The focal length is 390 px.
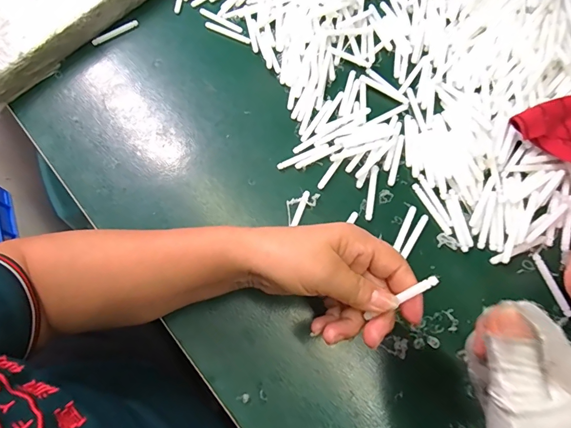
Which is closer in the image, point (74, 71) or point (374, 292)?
point (374, 292)

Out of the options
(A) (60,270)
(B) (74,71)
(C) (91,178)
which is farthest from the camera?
(B) (74,71)

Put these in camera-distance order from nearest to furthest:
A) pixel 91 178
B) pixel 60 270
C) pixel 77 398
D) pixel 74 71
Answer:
pixel 77 398
pixel 60 270
pixel 91 178
pixel 74 71

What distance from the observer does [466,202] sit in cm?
40.6

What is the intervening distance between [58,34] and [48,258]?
264mm

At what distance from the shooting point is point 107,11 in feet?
1.379

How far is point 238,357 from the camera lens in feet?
1.146

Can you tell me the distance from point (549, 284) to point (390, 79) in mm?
258

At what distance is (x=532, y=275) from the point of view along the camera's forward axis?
400 mm

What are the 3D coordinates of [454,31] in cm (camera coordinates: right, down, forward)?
(19.1, -21.1, 46.1)

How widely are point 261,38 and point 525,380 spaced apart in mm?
400

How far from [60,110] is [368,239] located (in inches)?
14.11

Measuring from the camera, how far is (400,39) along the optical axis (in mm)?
459

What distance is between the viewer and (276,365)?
13.93 inches

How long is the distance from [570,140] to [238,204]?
33.3 cm

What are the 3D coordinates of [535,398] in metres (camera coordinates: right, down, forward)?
(0.136, 0.101, 0.235)

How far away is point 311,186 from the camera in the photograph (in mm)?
402

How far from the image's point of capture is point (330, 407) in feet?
1.147

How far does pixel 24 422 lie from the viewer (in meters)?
0.201

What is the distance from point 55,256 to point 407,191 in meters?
0.333

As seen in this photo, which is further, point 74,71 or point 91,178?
point 74,71

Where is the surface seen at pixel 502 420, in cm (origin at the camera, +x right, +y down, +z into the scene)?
(12.2, 11.7, 24.1)

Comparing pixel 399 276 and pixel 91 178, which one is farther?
pixel 91 178
